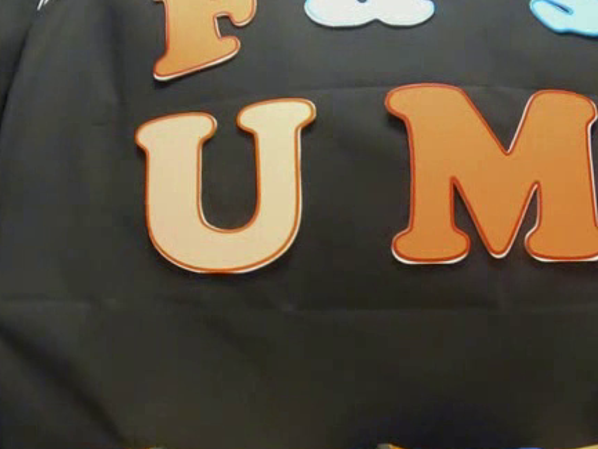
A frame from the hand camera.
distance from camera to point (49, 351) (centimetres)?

66.4 centimetres.

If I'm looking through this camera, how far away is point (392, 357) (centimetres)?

63.8 centimetres.

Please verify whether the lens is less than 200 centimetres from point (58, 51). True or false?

True.

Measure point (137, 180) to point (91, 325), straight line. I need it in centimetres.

30.5 centimetres.

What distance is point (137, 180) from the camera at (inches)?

29.2 inches.

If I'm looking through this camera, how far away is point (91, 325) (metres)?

0.700 metres.

